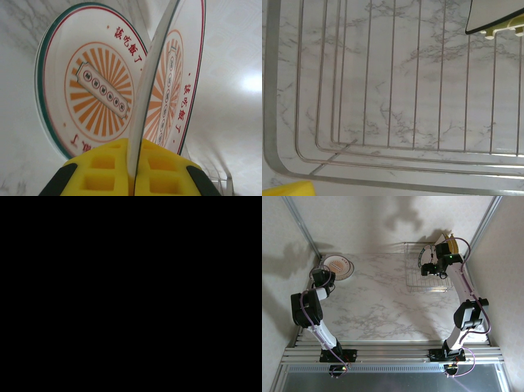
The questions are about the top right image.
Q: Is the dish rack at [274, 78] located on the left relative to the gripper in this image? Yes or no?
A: Yes.
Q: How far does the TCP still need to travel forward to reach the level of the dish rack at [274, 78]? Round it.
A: I'd say 0.13 m.
